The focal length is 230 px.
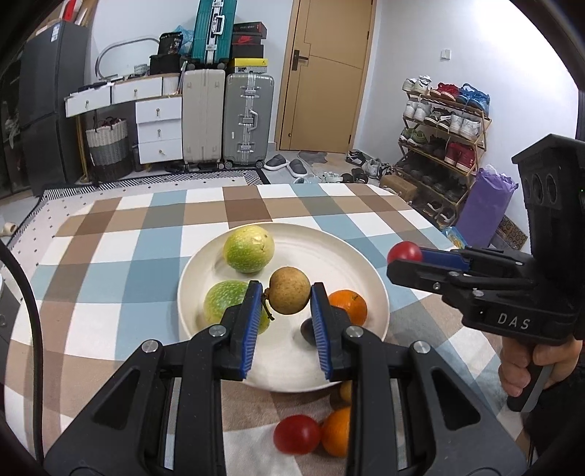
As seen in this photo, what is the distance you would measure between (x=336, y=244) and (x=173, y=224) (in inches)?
10.00

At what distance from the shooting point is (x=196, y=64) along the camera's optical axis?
5.332 ft

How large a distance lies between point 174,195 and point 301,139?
103.69 inches

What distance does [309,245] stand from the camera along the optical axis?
12.31 inches

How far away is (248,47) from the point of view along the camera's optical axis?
1.743 m

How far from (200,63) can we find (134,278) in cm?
240.7

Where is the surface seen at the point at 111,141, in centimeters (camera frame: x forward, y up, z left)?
(139.8, 85.5, 163.3)

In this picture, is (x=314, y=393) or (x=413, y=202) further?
(x=413, y=202)

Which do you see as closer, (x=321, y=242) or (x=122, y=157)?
(x=321, y=242)

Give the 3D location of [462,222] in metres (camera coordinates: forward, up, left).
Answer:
(1.278, 0.094, -1.222)

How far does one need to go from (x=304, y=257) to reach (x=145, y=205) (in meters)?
0.313

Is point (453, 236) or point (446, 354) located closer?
point (446, 354)

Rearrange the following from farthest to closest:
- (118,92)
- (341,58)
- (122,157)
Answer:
(341,58) → (122,157) → (118,92)

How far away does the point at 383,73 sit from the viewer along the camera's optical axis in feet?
6.956

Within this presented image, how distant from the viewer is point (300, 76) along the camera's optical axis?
2210mm

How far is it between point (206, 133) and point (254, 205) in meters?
1.910

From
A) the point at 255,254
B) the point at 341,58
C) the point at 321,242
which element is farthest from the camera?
the point at 341,58

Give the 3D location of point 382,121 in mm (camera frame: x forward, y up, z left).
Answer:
(2381, 1444, -1137)

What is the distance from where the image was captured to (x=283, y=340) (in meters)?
0.204

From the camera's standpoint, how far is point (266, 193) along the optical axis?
45.0 cm

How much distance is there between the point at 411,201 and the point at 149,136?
2423 millimetres

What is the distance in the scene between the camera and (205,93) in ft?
5.434

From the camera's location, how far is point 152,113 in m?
1.525
